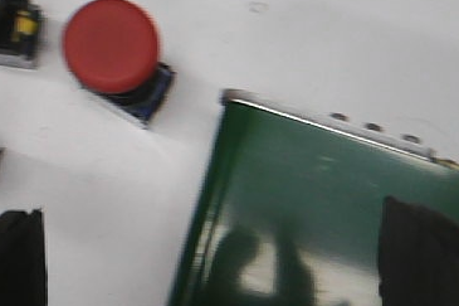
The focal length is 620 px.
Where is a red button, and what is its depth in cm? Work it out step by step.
Position in the image: (110, 37)
Edges: (77, 11), (146, 80)
Apparent size = √((146 - 77)² + (80 - 11)²) = 98 px
Physical size ≈ 3.9 cm
Distance from the camera = focal length · physical size / apparent size = 620 · 3.9 / 98 = 24.7 cm
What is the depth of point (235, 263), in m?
0.22
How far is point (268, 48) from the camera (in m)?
0.32
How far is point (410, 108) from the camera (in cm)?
30.7
